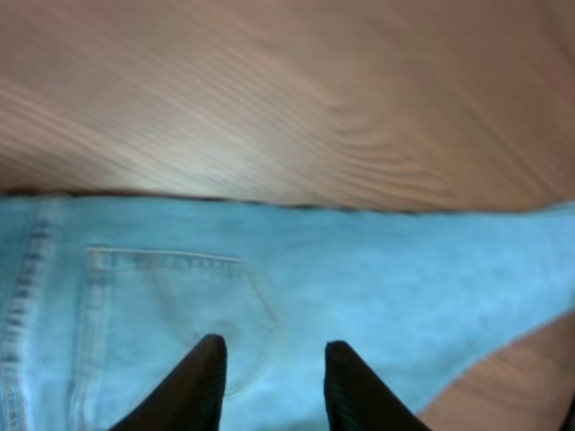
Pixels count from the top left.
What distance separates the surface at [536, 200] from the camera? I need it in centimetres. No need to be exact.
The camera is 52 centimetres from the surface at [536, 200].
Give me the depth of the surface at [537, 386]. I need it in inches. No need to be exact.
The depth is 23 inches.
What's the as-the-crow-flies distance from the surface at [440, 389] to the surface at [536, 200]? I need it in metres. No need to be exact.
It comes to 0.28 metres.
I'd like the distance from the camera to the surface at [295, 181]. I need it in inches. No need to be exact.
Roughly 13 inches from the viewpoint.
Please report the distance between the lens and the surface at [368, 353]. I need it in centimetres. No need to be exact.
That's 40 centimetres.
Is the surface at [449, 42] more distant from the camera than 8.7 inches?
yes
